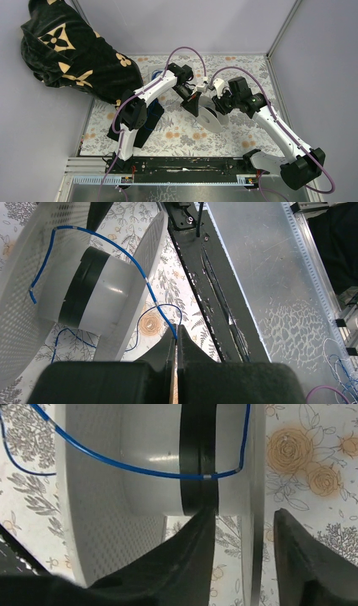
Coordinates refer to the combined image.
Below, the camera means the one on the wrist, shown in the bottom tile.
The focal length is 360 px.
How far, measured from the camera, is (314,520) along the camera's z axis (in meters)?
0.313

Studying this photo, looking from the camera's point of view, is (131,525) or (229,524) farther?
(229,524)

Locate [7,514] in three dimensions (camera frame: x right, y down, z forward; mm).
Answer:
(-147, 7, 350)

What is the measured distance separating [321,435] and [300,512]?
0.235 ft

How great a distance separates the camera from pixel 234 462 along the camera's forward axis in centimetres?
17.0

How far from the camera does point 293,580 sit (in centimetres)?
7.9

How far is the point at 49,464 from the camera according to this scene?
334 mm

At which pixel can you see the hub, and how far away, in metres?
[155,451], 0.173 metres

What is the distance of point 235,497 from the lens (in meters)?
0.180

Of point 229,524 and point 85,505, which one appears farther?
point 229,524

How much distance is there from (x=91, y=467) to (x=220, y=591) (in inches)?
9.13

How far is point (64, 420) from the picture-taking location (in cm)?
12.2

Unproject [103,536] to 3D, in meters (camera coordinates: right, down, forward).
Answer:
(-0.029, 0.012, 0.151)

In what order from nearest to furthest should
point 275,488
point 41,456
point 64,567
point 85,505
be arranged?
point 85,505 → point 275,488 → point 41,456 → point 64,567

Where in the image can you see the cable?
(141, 471)

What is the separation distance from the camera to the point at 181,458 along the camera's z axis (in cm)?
17.2

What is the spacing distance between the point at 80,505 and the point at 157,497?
0.054 metres

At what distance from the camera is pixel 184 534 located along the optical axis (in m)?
0.113

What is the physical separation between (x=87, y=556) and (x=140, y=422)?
67mm
